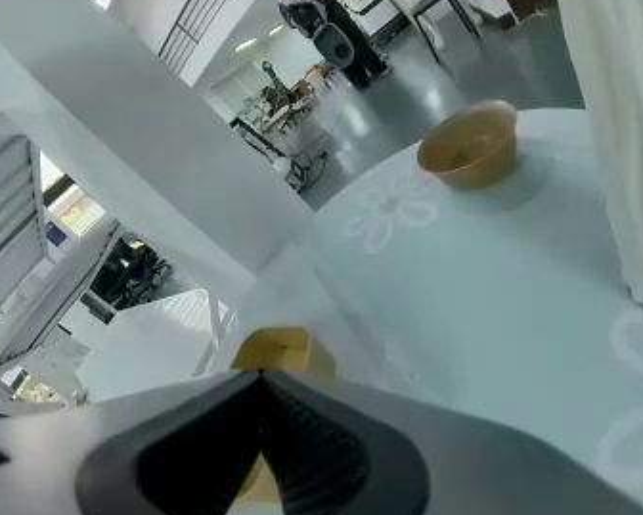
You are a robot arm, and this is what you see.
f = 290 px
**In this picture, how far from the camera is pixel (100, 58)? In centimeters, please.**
Approximately 35.1 cm.

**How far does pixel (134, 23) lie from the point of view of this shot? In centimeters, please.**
Approximately 391.2 cm.

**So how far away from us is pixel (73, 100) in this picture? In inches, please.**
Approximately 12.4 in.

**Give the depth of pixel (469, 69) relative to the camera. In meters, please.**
Approximately 1.566 m.

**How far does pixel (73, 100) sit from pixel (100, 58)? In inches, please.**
Approximately 4.6 in.

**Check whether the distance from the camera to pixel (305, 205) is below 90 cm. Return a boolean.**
True

